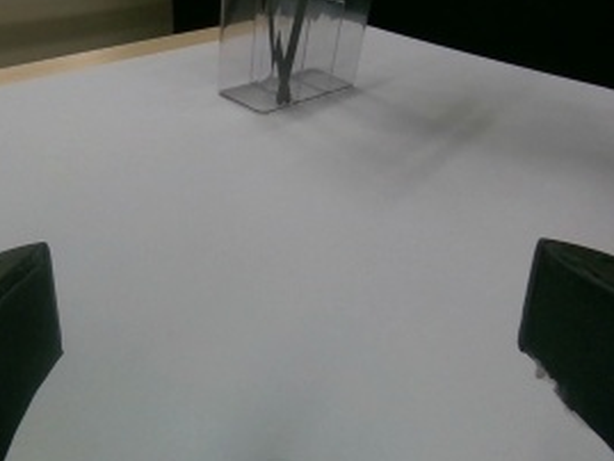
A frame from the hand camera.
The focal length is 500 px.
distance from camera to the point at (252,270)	24.8 cm.
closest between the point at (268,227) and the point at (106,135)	The point at (268,227).
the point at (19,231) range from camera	24.2 cm.
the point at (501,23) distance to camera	86.7 cm.
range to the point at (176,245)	25.4 cm.
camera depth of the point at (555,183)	37.3 cm.
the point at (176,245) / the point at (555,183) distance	27.2 cm.
